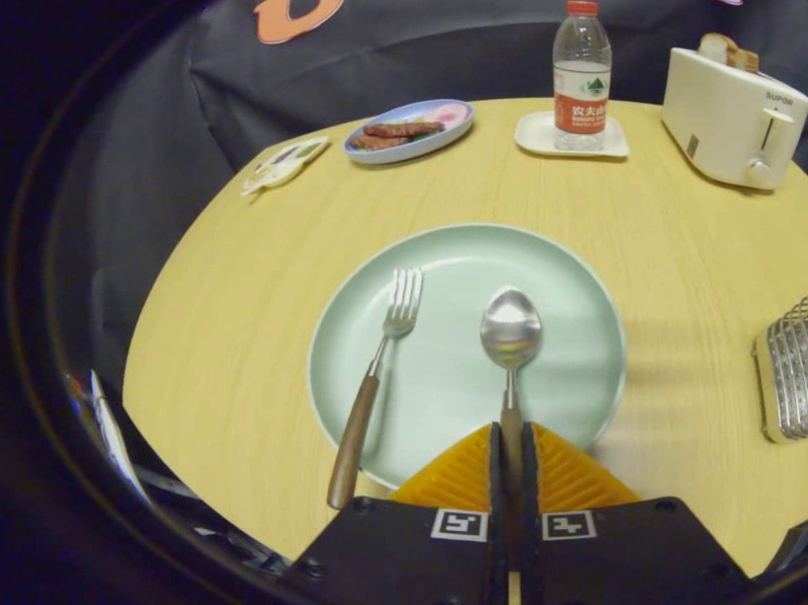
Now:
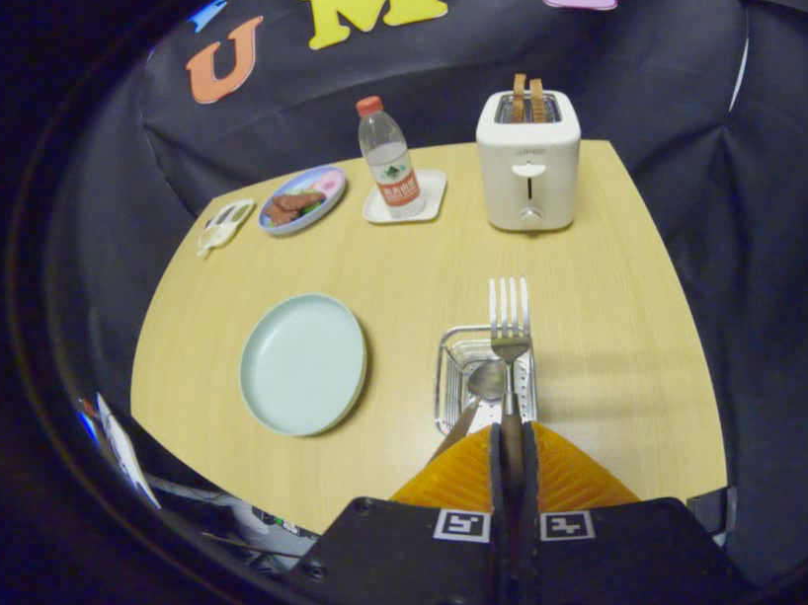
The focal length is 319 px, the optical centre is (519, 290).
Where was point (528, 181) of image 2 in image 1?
[769, 128]
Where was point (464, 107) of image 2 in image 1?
hidden
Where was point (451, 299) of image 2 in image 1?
[695, 251]
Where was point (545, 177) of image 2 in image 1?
[787, 129]
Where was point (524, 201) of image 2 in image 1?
[754, 151]
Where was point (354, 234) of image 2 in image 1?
[506, 164]
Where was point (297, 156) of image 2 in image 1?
[382, 101]
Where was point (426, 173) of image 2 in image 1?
hidden
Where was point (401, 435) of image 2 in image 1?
[679, 455]
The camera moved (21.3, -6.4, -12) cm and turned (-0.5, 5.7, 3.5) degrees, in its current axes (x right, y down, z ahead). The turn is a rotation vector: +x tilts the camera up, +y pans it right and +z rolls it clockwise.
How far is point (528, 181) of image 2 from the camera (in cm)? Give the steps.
Same point in image 1: (769, 128)
Lens distortion: too large to triangulate
Depth by eye: about 34.3 cm
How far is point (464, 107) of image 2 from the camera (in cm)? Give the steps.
Same point in image 1: hidden, so can't triangulate
Depth by eye: about 61.5 cm
